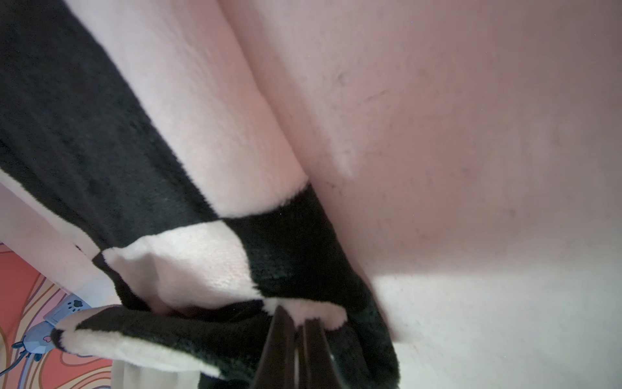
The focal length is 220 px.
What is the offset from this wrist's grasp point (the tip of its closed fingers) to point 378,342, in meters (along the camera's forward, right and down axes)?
(-0.002, 0.031, 0.009)

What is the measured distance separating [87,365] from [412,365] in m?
0.80

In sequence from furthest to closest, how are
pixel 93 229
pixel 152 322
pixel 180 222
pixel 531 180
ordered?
1. pixel 93 229
2. pixel 152 322
3. pixel 180 222
4. pixel 531 180

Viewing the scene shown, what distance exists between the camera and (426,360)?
0.11 metres

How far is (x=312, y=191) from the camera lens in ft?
0.24

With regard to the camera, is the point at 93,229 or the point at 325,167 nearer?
the point at 325,167

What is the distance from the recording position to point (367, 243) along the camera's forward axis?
3.27 inches

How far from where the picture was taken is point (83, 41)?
0.204 feet

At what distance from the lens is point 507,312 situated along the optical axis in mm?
76

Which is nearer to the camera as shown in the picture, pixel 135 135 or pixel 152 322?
pixel 135 135

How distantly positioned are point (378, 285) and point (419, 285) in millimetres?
16

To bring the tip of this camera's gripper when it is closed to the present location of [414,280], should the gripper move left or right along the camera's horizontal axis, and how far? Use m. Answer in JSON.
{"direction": "right", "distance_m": 0.041}

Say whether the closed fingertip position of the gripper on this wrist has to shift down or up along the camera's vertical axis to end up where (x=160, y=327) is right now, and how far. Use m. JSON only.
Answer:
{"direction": "down", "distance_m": 0.022}

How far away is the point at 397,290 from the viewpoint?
9.0 cm

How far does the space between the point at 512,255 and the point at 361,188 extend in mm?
48

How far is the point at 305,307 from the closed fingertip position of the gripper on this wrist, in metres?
0.01

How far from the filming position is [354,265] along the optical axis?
0.09 meters

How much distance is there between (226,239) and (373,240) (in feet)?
0.19

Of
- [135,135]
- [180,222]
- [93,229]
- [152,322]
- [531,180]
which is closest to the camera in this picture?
[531,180]

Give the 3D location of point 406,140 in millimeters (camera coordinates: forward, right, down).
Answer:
(59, 27, -13)

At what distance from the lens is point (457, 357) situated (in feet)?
0.32

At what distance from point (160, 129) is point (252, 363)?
3.83 inches

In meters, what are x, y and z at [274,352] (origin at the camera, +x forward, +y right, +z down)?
(0.067, -0.009, 0.045)

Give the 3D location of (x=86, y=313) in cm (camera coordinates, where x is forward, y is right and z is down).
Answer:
(15.7, -15.8, 8.0)

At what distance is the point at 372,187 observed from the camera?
0.07 metres

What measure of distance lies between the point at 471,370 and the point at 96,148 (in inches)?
7.32

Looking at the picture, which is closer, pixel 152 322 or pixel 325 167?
pixel 325 167
